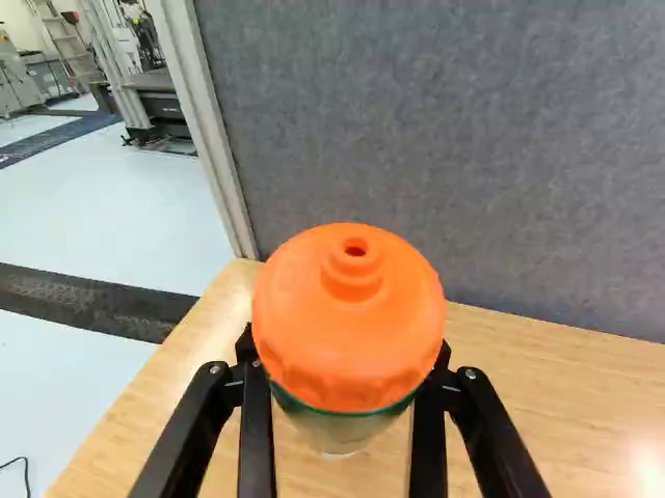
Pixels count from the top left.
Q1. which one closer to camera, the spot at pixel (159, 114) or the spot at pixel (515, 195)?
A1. When the spot at pixel (159, 114) and the spot at pixel (515, 195) are compared by distance to the camera, the closer is the spot at pixel (515, 195).

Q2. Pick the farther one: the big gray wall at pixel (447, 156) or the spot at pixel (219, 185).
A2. As for the big gray wall at pixel (447, 156) and the spot at pixel (219, 185), the farther away is the spot at pixel (219, 185).

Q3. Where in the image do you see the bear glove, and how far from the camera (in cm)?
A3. I can't find the bear glove in this picture.

